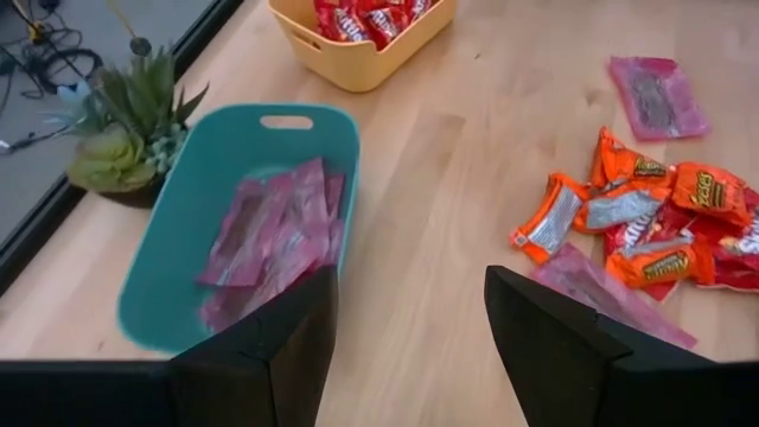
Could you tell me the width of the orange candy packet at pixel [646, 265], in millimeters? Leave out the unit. 30
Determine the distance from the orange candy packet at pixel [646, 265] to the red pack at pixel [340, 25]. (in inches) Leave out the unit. 14.6
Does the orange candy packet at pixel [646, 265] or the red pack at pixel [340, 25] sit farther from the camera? red pack
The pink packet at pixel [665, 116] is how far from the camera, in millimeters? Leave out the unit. 376
